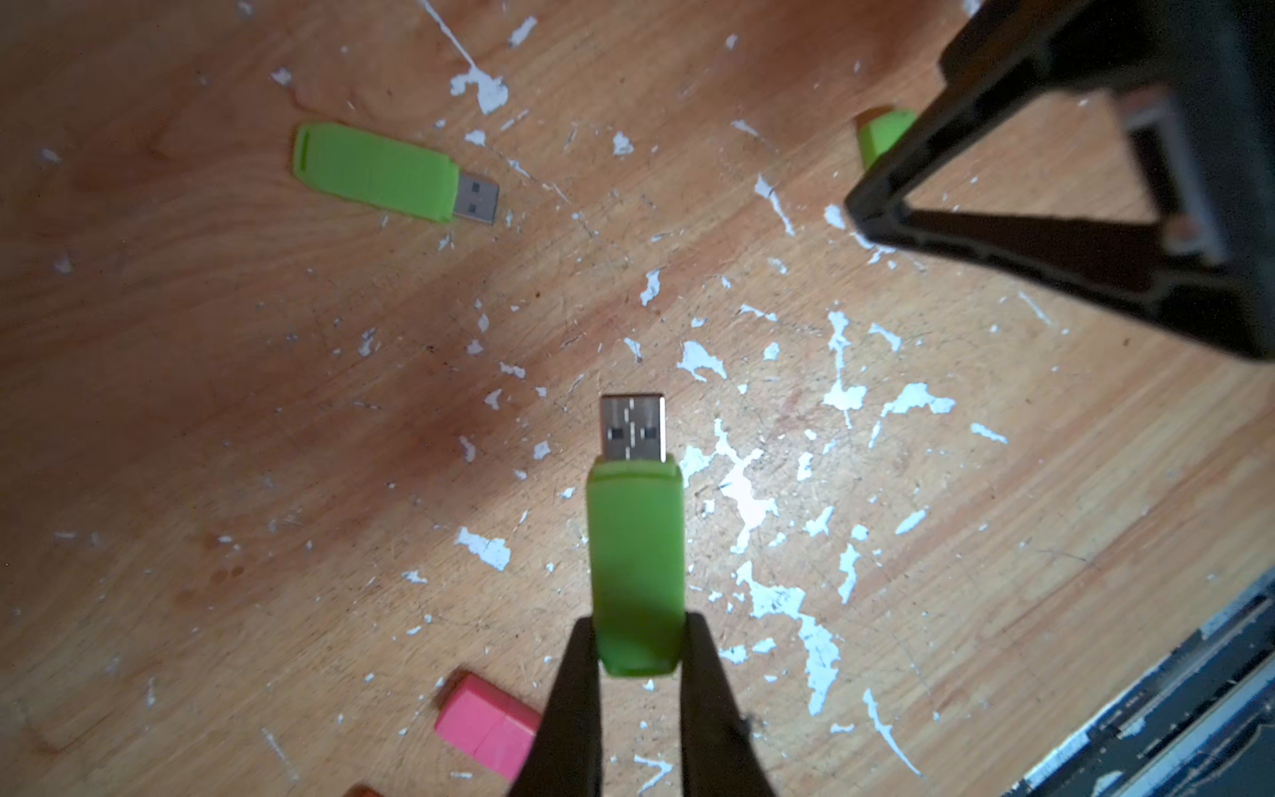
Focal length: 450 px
- Distance of the loose usb drive seen at (x=387, y=172) relative to the held usb drive seen at (x=638, y=552)? Tell me briefly.
- Looks like 121 millimetres.
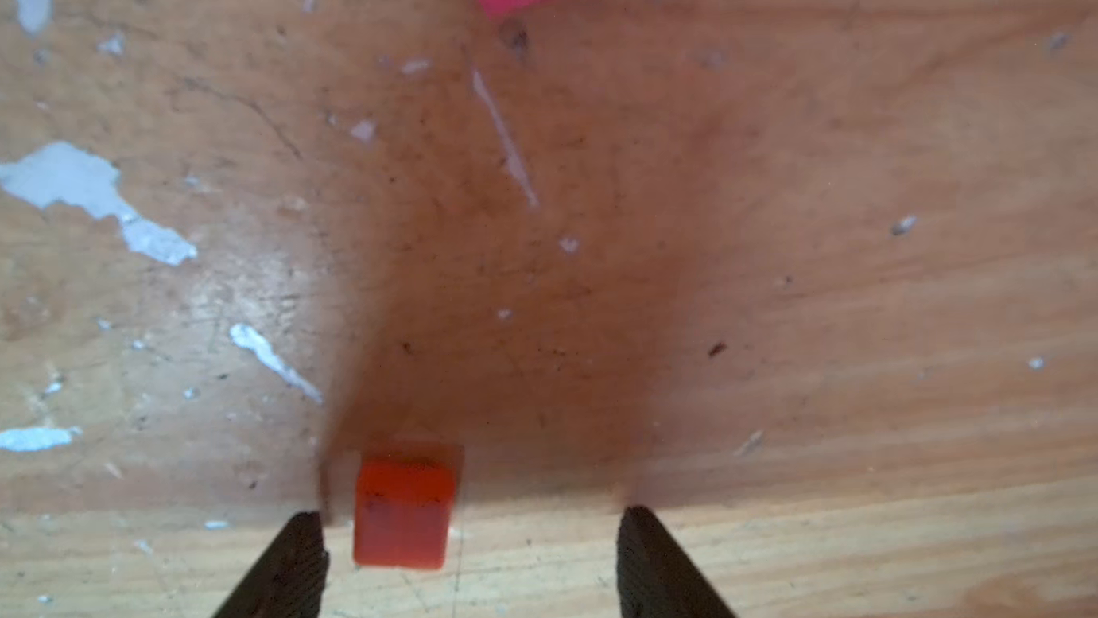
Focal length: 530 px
- Distance of the table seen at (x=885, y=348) relative to the orange cap seen at (x=404, y=518)? Tell me briefly.
- Looks like 89 millimetres.
